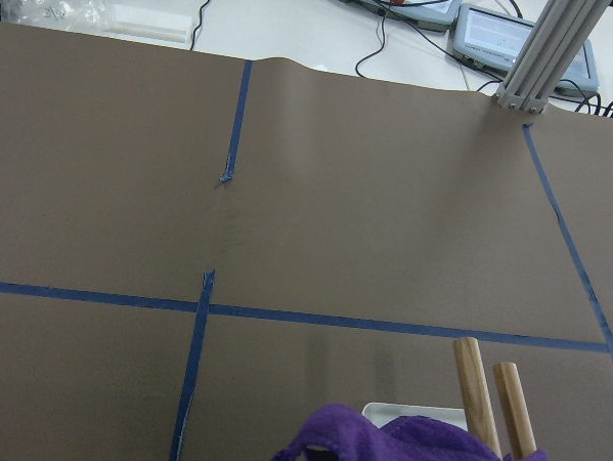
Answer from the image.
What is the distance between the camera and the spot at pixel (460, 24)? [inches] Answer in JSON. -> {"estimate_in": 39.9}
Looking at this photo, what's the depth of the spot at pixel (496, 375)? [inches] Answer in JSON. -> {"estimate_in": 12.6}
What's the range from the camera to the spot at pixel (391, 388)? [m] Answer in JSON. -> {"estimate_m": 0.408}
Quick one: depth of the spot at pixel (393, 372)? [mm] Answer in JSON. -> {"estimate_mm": 417}
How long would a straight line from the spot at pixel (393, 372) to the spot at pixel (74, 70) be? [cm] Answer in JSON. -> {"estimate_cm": 53.0}
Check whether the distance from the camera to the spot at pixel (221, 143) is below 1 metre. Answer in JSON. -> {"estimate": true}
